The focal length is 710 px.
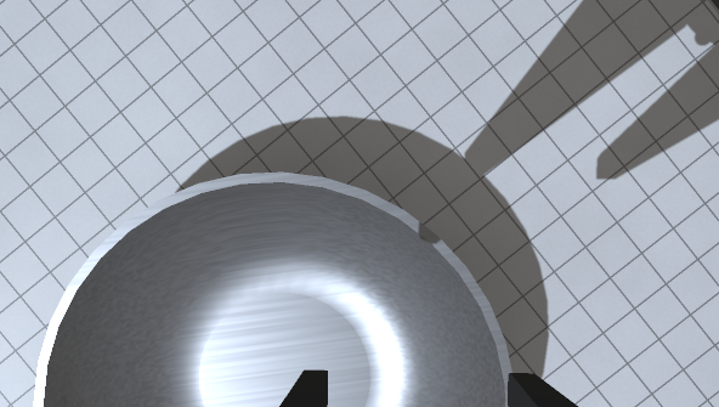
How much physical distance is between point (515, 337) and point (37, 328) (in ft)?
0.56

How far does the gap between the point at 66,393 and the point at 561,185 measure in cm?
17.7

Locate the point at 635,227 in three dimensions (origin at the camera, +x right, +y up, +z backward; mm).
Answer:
(96, -8, -249)

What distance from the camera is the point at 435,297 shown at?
0.23 metres

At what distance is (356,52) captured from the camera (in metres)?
0.24

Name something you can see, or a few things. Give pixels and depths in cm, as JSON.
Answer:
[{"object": "bowl", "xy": [260, 312], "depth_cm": 24.5}]

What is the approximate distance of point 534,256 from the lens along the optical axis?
0.25m

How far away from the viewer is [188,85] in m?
0.24

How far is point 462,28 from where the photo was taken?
0.24 meters

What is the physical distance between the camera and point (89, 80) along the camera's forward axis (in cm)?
24.3

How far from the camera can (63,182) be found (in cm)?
24.5

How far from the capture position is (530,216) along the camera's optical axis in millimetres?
248

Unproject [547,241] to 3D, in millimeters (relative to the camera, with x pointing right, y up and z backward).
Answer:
(65, -13, -249)
